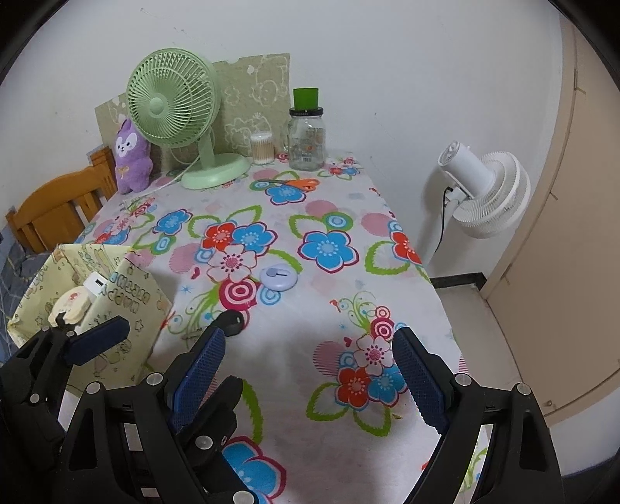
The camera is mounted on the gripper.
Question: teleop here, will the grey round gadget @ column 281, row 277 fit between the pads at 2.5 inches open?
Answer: Yes.

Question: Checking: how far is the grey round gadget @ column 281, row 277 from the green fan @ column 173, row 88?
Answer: 14.7 inches.

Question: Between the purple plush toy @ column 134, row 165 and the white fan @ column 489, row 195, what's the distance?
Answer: 37.1 inches.

